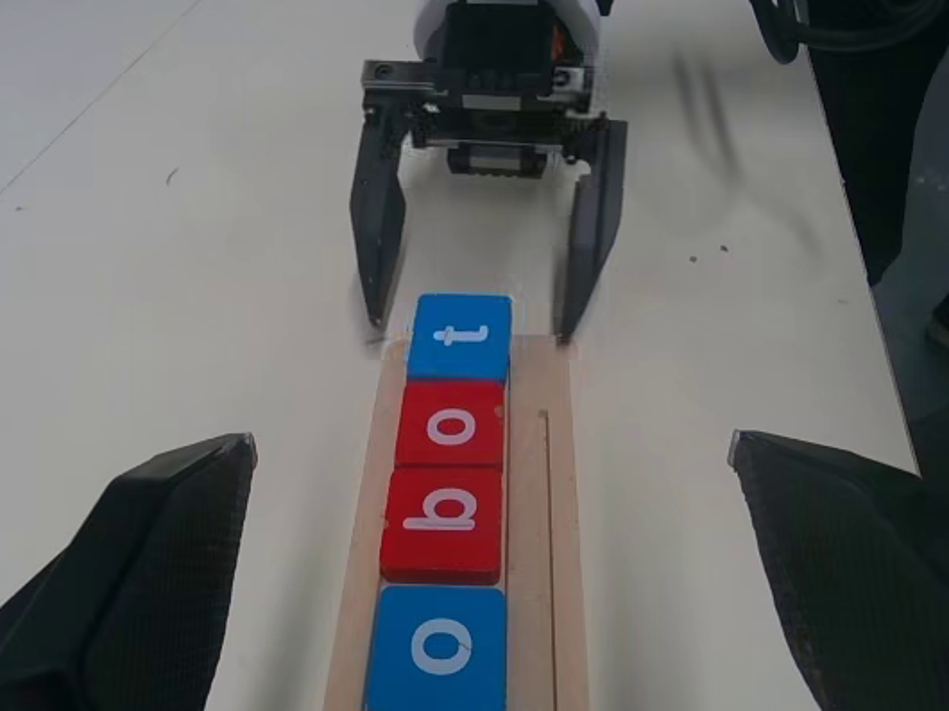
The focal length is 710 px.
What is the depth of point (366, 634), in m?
0.171
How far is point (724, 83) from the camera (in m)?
0.330
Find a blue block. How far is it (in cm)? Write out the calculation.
Position in the image: (439, 658)
Edges: (372, 654), (505, 659)
Apparent size = sqrt((505 - 372)^2 + (659 - 654)^2) = 133 px
Real size: about 2.7 cm
Depth = focal length * real size / apparent size = 710 * 2.7 / 133 = 14.4 cm
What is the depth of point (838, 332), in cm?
22.7
